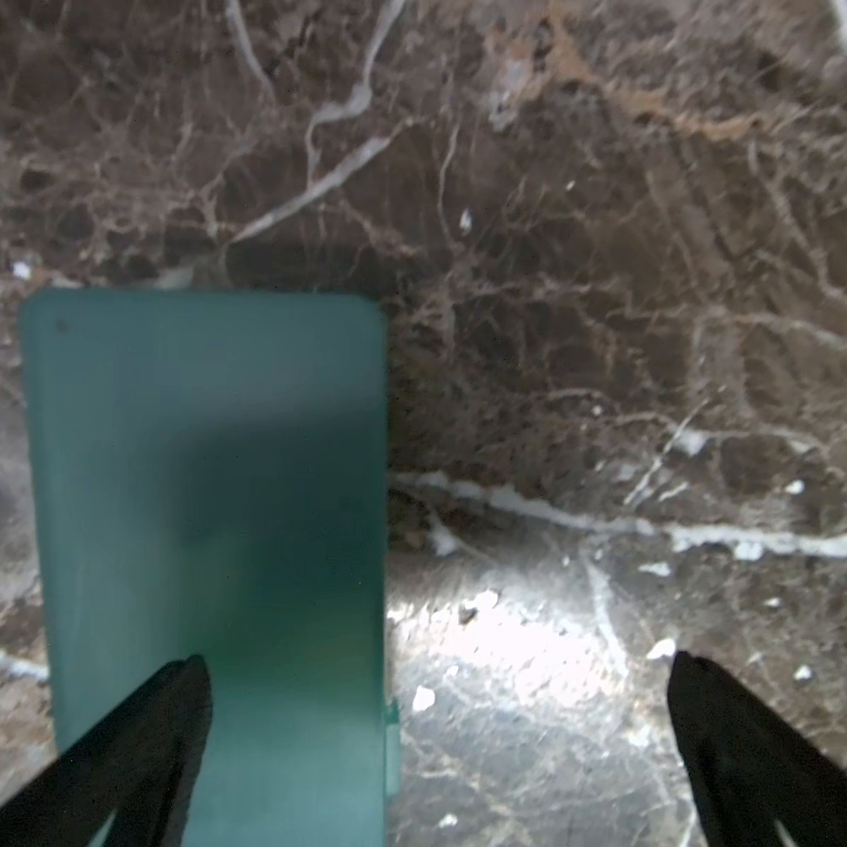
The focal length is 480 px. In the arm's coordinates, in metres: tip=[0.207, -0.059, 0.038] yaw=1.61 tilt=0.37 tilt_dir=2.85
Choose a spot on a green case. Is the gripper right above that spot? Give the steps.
Green case: at (209, 404)
Where the gripper would land: (428, 602)
Gap right in the image ≈ -0.043 m
Gap up in the image ≈ 0.053 m
Image right, in the arm's axes = (cos(yaw), sin(yaw)) = (cos(1.61), sin(1.61)) = (-0.039, 0.999)
Image up, in the arm's axes = (-sin(yaw), cos(yaw)) = (-0.999, -0.039)
Move = gap right × image right + gap up × image up = -0.043 × (-0.039, 0.999) + 0.053 × (-0.999, -0.039) = (-0.051, -0.045) m
Goal = tip + move = (0.207, -0.059) + (-0.051, -0.045) = (0.156, -0.104) m
Distance to move = √((-0.051)² + (-0.045)²) = 0.068 m
Lined up (within 0.02 m)? 0.068 ≥ 0.02, so no
